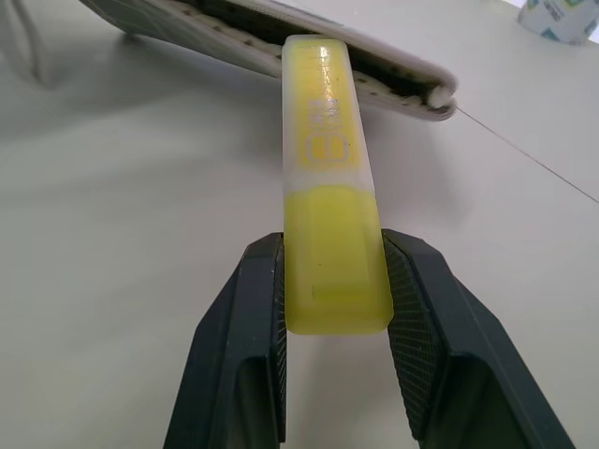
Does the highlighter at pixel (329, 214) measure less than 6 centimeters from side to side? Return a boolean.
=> true
